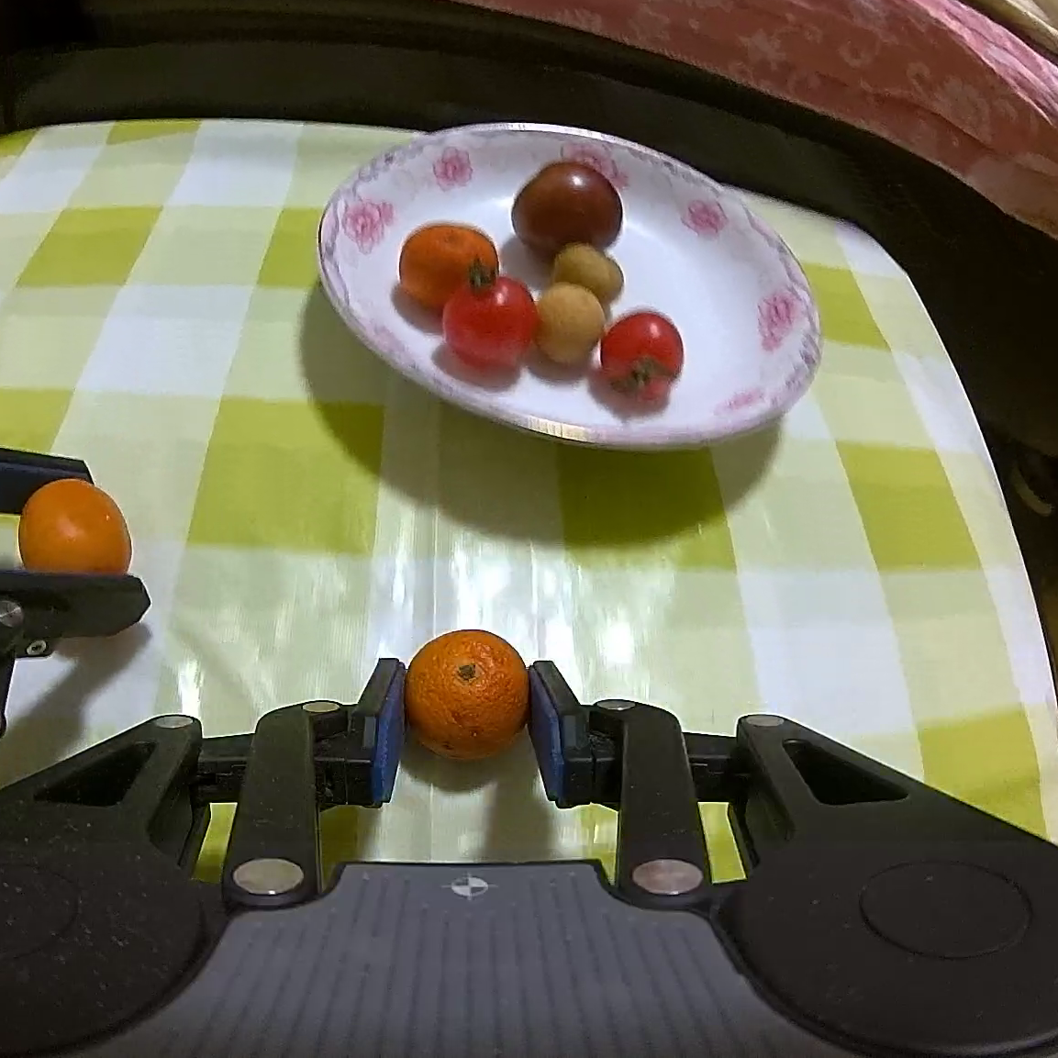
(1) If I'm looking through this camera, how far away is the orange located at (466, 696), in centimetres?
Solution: about 13.3 centimetres
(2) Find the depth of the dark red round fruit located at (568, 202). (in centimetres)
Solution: about 23.1 centimetres
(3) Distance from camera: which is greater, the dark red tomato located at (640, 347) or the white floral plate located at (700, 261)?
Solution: the white floral plate
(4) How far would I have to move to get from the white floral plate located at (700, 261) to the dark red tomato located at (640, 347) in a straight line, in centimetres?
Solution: about 8.8 centimetres
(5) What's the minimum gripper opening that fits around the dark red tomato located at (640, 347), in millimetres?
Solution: about 27 millimetres
